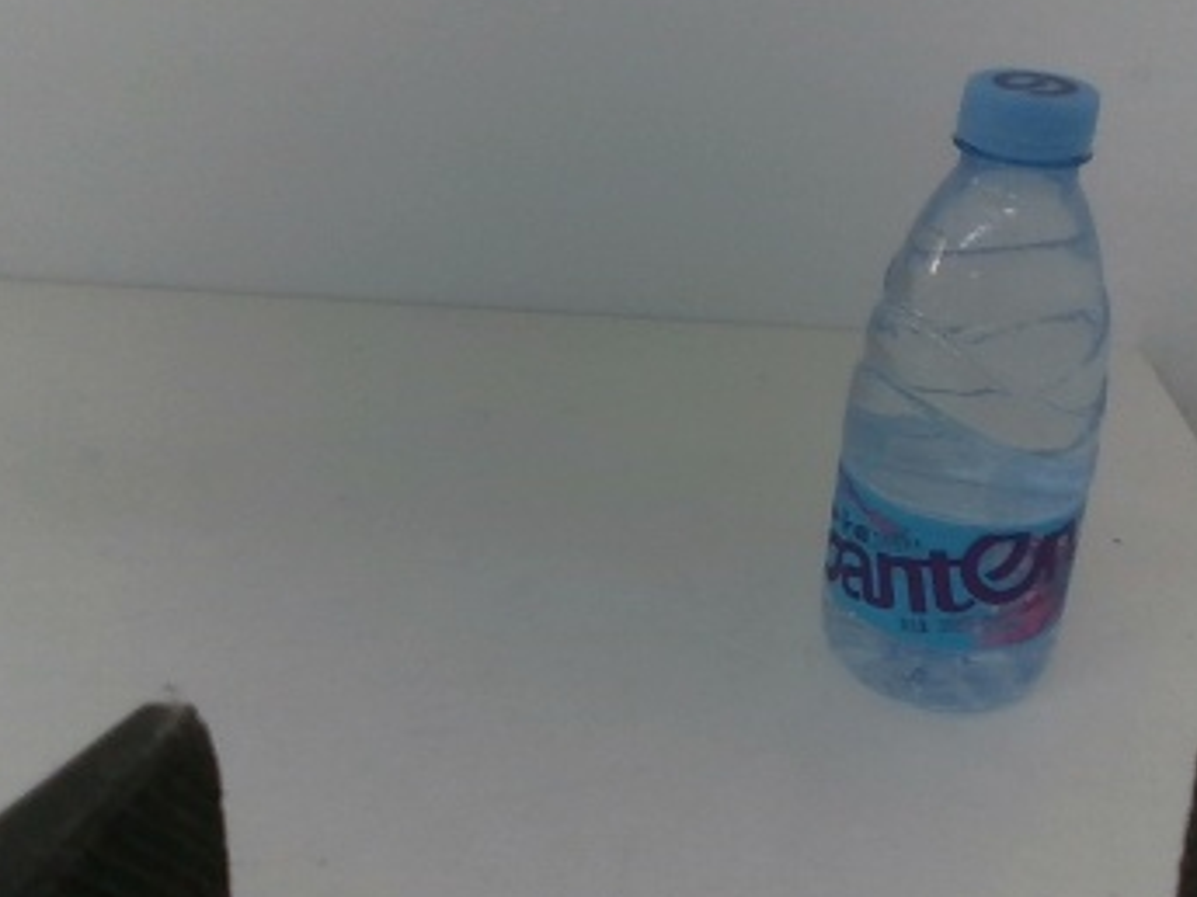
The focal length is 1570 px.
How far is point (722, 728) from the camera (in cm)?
40.5
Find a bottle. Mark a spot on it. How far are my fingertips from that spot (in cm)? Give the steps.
Where the fingertips would meet: pixel (710, 818), depth ≈ 11.9 cm
Bottle: pixel (983, 370), depth ≈ 36.8 cm
Ahead = object depth - fingertip depth = 36.8 - 11.9 = 24.9 cm
Right of the fingertips ≈ 7.7 cm
Down from the fingertips ≈ -3.8 cm
Total distance = √(ahead² + right² + down²) = √(24.9² + 7.7² + (-3.8)²) = 26.3 cm
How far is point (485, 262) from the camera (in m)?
0.64
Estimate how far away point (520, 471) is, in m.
0.52
